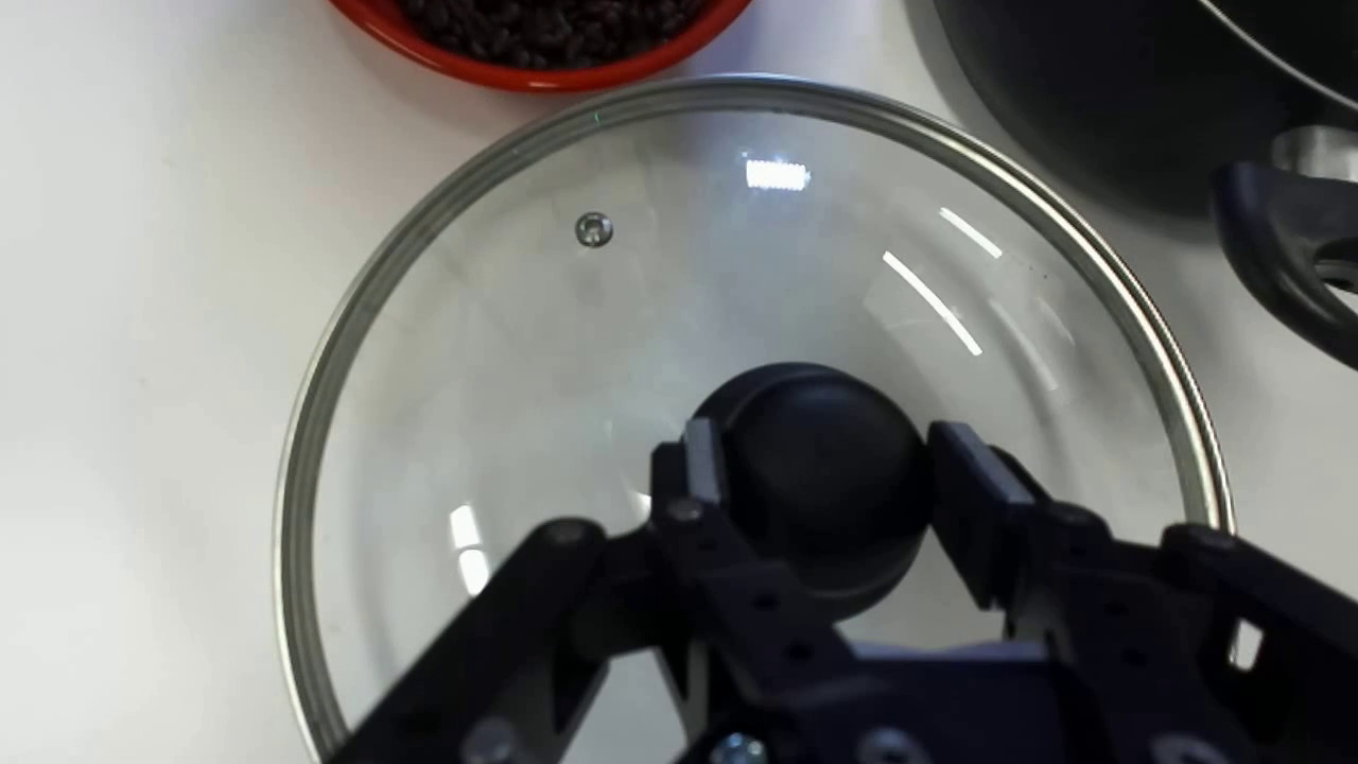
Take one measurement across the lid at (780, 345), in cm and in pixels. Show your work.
Physical size ≈ 24.2 cm
Edges: (283, 470), (1119, 261)
Size in pixels = √((1119 - 283)² + (470 - 261)²) = 862 px
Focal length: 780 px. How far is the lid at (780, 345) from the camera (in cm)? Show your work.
Depth = focal length · physical size / size in pixels = 780 · 24.2 / 862 = 21.9 cm
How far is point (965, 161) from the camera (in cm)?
24.1
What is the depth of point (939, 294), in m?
0.24
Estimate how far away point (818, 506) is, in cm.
15.7
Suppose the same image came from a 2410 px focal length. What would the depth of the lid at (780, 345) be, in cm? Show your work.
Depth = focal length · physical size / size in pixels = 2410 · 24.2 / 862 = 67.7 cm
